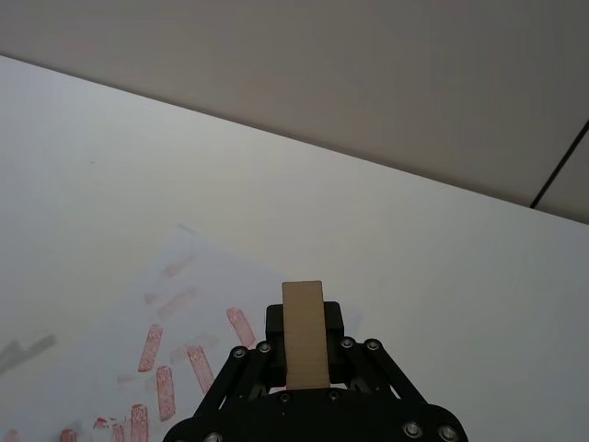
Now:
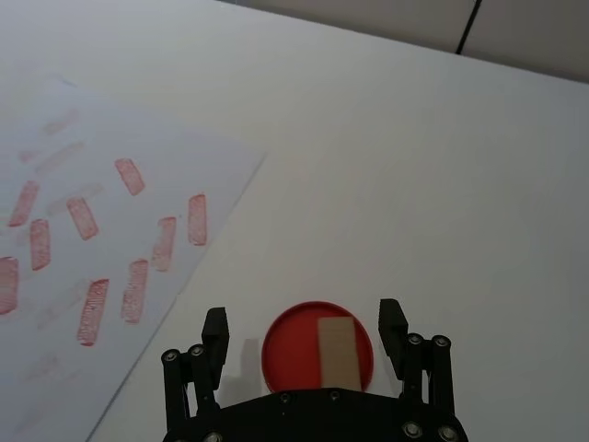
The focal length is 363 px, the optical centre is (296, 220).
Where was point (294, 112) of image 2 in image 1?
[385, 268]
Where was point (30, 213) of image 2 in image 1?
[156, 358]
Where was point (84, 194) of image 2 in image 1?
[201, 343]
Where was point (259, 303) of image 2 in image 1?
out of view
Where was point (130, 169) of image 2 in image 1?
[240, 319]
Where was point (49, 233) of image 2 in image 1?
[172, 382]
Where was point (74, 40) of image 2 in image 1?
[188, 181]
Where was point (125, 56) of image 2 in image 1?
[232, 199]
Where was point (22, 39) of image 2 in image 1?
[147, 178]
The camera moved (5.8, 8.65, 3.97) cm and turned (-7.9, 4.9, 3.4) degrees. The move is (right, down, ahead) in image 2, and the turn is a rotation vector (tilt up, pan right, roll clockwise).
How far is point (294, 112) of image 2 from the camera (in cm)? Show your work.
Match in image 1: (385, 268)
Lens distortion: small
Without the rotation = (385, 268) rotated by (7.9, -4.9, -3.4) degrees = (353, 213)
Disparity in y = 213 - 112 = 101 px
Pixels from centre = 213 - 220 = -7 px
Depth = (focal length * move down - pixels from centre * move ahead) / disparity = (363 * 8.65 - (-7) * 3.97) / 101 = (3139.95 - (-27.79)) / 101 = 3167.74 / 101 = 31.4 cm
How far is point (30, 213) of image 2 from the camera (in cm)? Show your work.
Match in image 1: (156, 358)
Lens distortion: small
Without the rotation = (156, 358) rotated by (7.9, -4.9, -3.4) degrees = (133, 316)
Disparity in x = 133 - 30 = 103 px
Pixels from centre = 133 - 296 = -163 px
Depth = (focal length * move right - pixels from centre * move ahead) / disparity = (363 * 5.8 - (-163) * 3.97) / 103 = (2105.4 - (-647.11)) / 103 = 2752.51 / 103 = 26.7 cm
